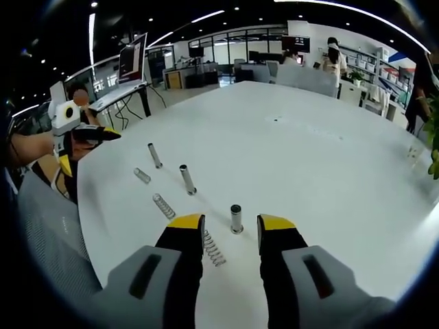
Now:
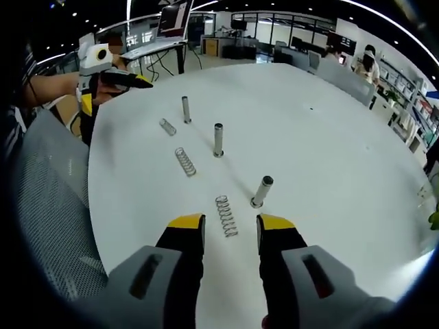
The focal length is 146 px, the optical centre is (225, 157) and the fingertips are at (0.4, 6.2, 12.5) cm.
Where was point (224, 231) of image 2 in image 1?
[212, 262]
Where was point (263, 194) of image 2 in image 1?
[238, 221]
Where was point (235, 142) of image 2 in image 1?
[206, 176]
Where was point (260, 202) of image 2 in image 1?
[240, 227]
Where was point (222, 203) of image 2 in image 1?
[205, 237]
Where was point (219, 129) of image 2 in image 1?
[184, 170]
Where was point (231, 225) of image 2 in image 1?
[217, 255]
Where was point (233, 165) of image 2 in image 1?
[207, 199]
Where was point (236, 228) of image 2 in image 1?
[223, 257]
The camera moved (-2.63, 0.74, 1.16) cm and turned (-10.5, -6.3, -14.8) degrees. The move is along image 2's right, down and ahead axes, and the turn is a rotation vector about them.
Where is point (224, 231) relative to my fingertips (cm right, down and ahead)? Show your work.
In image 1: (212, 262)
Lens distortion: too large to triangulate
Depth ≈ 15.5 cm
Right of the camera ≈ -0.2 cm
Down from the camera ≈ 8.8 cm
Offset = (right, down, depth) − fingertips = (-0.2, 8.8, 15.5) − (0.4, 6.2, 12.5) = (-0.6, 2.6, 3.0) cm
If I closed now, would that point be between the fingertips? no
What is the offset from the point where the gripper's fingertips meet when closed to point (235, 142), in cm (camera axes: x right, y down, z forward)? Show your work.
In image 1: (206, 176)
Lens distortion: small
Without the rotation = (206, 176) rotated by (10.5, 6.3, 14.8) degrees = (221, 146)
Shift in x = 221 − 235 = -14 px
Pixels from centre = 221 − 225 = -4 px
Depth = (focal length × move right − pixels from centre × move ahead) / shift = (146 × (-2.63) − (-4) × 1.16) / (-14) = (-383.98 − (-4.64)) / (-14) = -379.34 / (-14) = 27.1 cm
Right of the camera = (x − centre x) × depth / focal length = (235 − 225) × 27.1 / 146 = 1.9 cm
Down from the camera = (y − centre y) × depth / focal length = (142 − 157) × 27.1 / 146 = -2.8 cm
Offset = (right, down, depth) − fingertips = (1.9, -2.8, 27.1) − (0.4, 6.2, 12.5) = (1.5, -9.0, 14.6) cm
If I closed now, would that point be between the fingertips? no
